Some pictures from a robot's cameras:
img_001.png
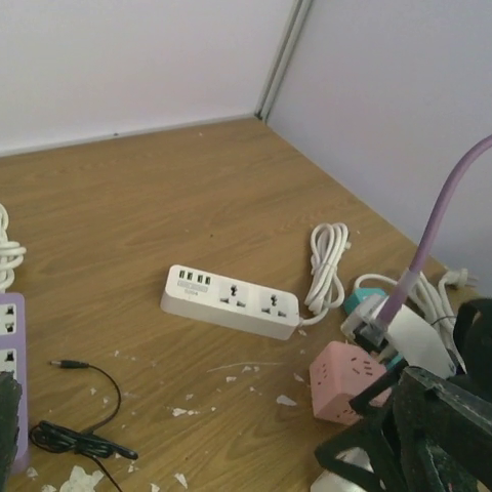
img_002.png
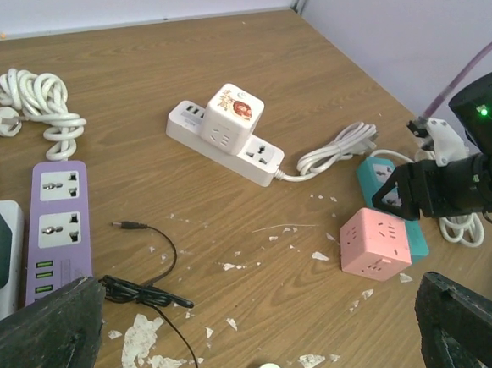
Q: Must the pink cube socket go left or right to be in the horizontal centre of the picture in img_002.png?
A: left
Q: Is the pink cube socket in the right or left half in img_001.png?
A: right
